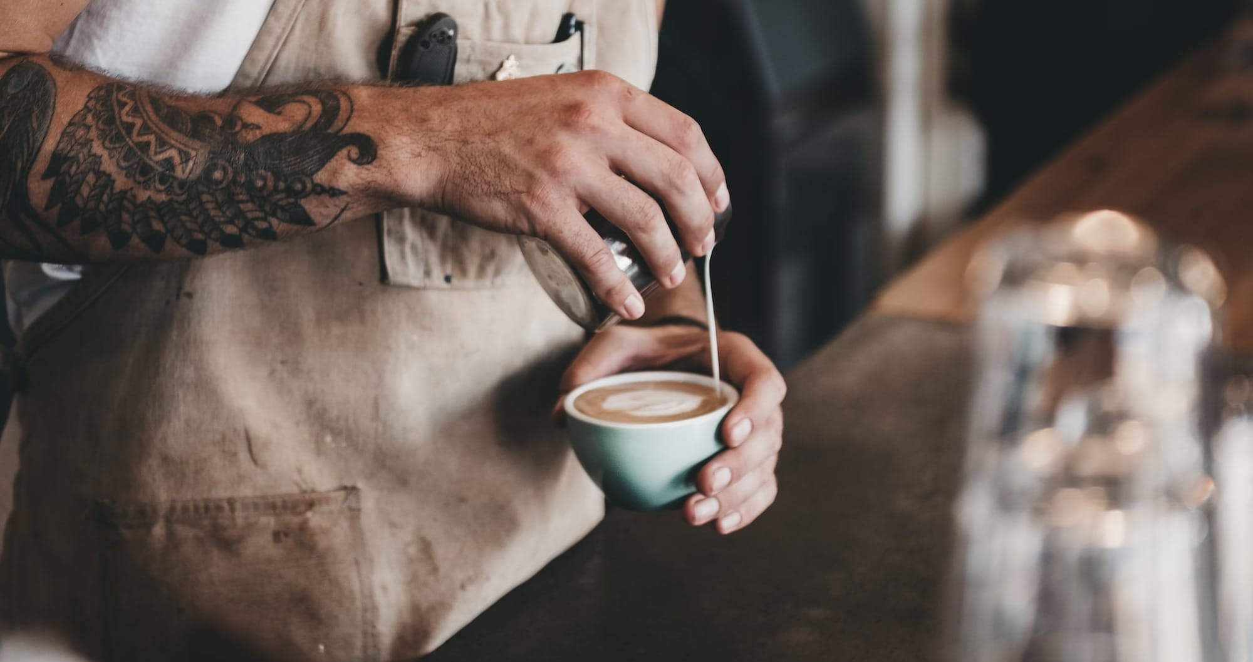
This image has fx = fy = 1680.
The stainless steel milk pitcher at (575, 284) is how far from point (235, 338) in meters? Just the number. 0.235
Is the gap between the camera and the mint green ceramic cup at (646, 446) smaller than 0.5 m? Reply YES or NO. NO
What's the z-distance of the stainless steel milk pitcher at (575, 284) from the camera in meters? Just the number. 0.899
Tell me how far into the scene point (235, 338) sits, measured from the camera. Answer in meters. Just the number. 1.005
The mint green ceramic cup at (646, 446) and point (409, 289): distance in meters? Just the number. 0.197
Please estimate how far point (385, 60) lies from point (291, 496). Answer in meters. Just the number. 0.271
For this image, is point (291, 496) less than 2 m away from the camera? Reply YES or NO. YES
